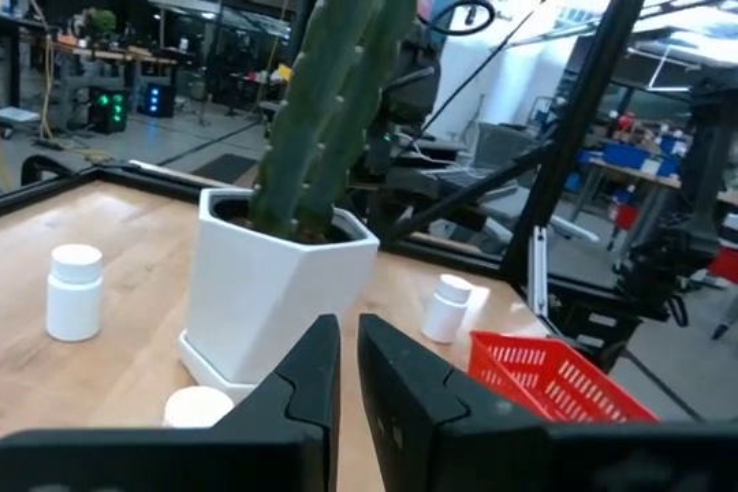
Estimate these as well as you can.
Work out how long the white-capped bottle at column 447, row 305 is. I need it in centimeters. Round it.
About 8 centimeters.
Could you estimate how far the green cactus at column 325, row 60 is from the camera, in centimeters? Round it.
Roughly 27 centimeters.
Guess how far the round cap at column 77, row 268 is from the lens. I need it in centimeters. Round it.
Approximately 34 centimeters.
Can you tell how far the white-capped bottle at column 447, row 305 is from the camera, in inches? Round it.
The camera is 19 inches from the white-capped bottle at column 447, row 305.
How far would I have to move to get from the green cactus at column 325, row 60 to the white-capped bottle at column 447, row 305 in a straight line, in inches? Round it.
Straight line: 12 inches.
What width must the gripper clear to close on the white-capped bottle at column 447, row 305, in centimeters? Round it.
4 centimeters
